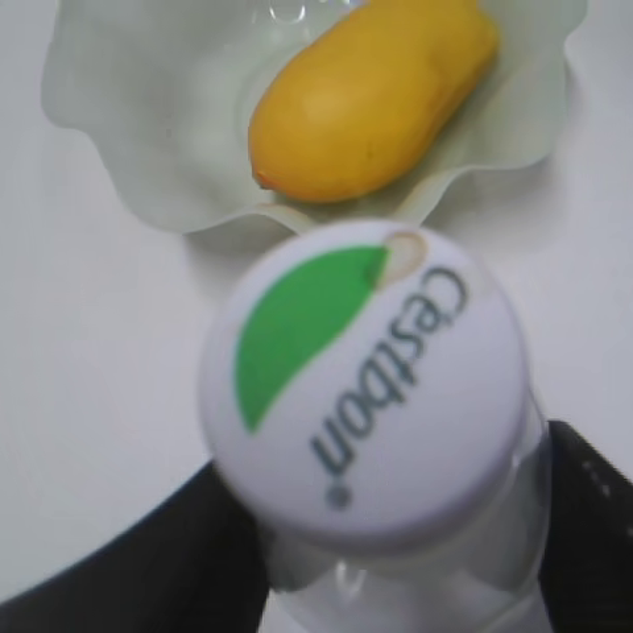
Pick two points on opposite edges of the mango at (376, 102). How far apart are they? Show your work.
Actual size ≈ 6.1 cm
Edge pixels: (323, 35), (420, 159)
Size in pixels = √((420 - 323)² + (159 - 35)²) = 157 px
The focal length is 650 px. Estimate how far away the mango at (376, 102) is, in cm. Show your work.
Depth = focal length × actual size / size in pixels = 650 × 6.1 / 157 = 25.3 cm
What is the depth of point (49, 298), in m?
0.269
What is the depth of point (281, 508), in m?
0.061
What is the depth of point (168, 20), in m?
0.301
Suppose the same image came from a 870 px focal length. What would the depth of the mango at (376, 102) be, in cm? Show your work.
Depth = focal length × actual size / size in pixels = 870 × 6.1 / 157 = 33.8 cm
